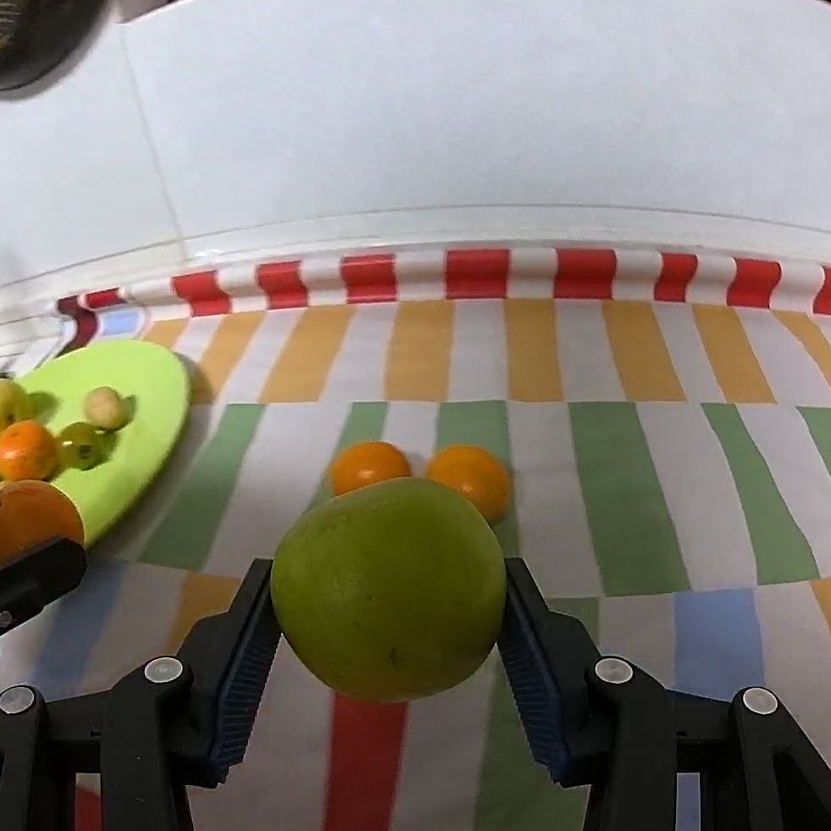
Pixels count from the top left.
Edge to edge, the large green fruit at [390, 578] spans 4 cm.
